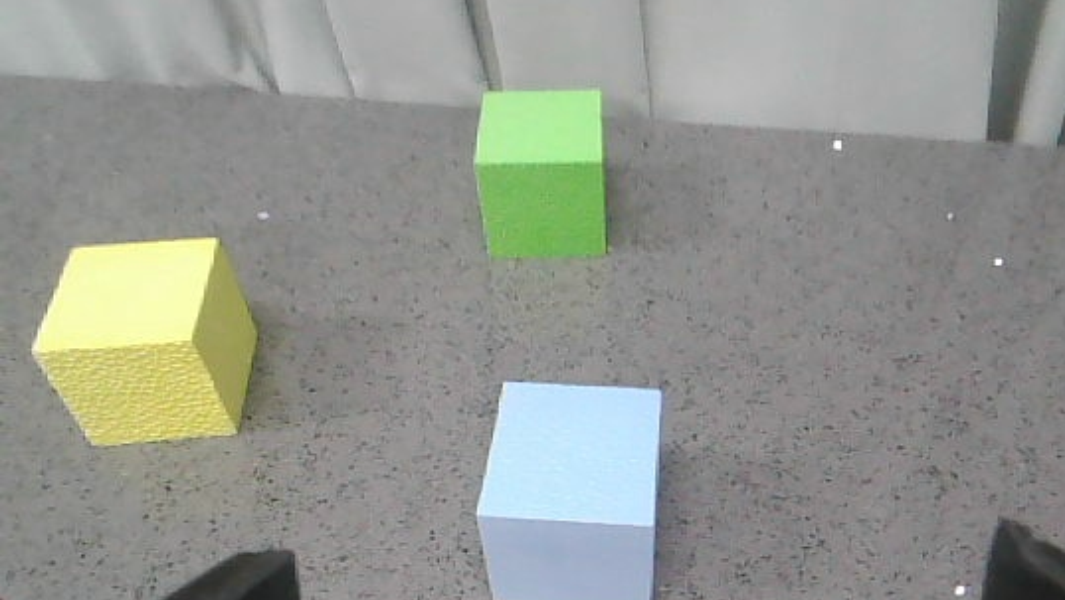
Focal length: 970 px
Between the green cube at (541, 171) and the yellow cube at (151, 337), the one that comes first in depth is the yellow cube.
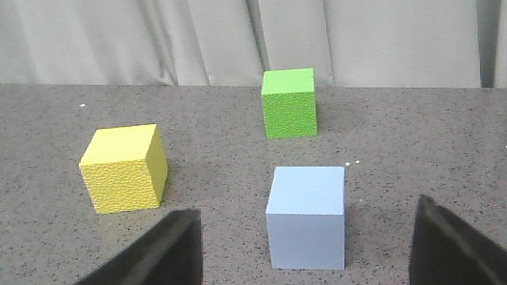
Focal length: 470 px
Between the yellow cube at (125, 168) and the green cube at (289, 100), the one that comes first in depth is the yellow cube.
